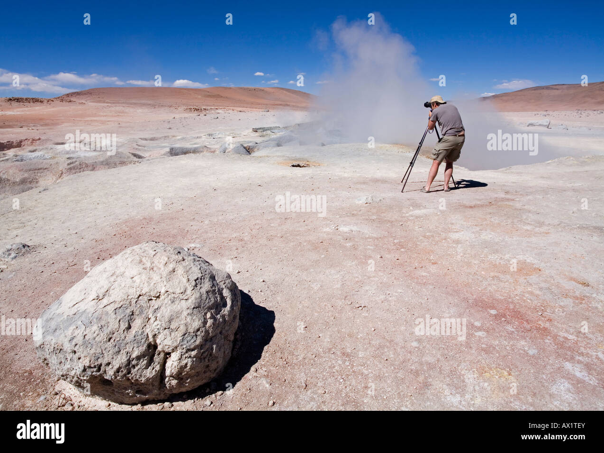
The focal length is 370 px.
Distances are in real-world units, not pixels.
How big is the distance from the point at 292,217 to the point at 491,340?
11.1 ft

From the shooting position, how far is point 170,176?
332 inches

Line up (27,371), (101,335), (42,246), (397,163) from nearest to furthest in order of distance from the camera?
(101,335) < (27,371) < (42,246) < (397,163)

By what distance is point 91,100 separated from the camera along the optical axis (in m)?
54.0

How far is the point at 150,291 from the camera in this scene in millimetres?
2430

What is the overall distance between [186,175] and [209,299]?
21.5 feet

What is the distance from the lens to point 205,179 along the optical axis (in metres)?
8.16

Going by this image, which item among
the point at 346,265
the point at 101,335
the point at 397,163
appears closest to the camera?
the point at 101,335

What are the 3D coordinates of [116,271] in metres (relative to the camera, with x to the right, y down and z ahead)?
(-1.27, 0.31, 2.50)

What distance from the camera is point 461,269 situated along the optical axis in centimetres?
377

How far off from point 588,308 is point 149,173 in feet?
27.8

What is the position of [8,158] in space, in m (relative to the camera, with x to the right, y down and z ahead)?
(-8.13, -1.89, 10.08)

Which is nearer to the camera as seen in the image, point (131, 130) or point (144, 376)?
point (144, 376)

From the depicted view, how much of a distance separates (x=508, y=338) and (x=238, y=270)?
264cm

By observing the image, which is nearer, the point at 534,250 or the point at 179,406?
the point at 179,406

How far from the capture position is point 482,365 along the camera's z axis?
8.31ft

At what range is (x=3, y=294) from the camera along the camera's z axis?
12.8 feet

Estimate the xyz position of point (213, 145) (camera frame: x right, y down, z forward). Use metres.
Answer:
(-3.54, -3.26, 14.64)

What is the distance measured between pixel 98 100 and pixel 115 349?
6364 centimetres

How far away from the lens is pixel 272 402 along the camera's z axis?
2427 mm

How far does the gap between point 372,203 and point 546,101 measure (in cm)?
7426

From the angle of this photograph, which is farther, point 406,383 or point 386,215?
point 386,215

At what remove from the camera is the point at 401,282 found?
3591mm
